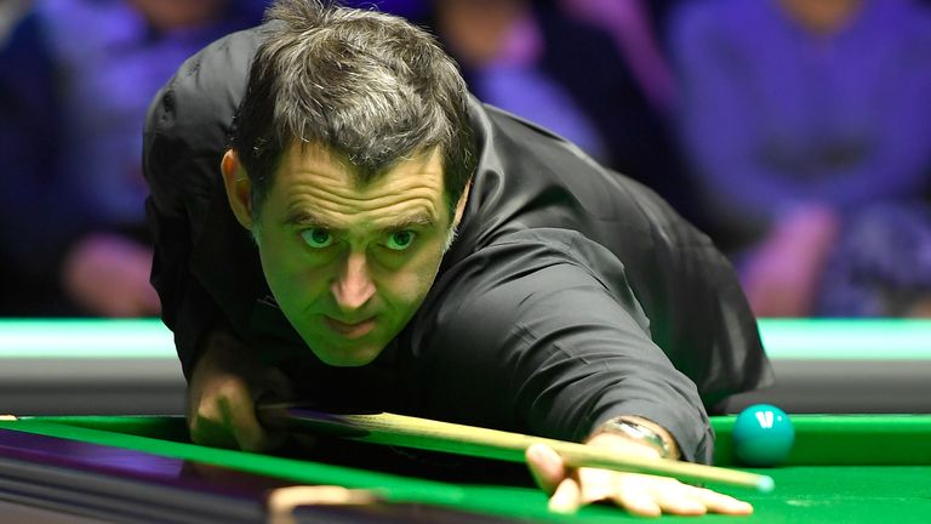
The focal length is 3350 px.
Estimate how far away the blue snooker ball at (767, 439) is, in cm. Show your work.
Edges: (731, 435), (795, 435)
Actual size: about 10.3 cm
Size in pixels = 795 - 731 = 64 px
Depth = focal length * actual size / size in pixels = 3350 * 10.3 / 64 = 539.1 cm
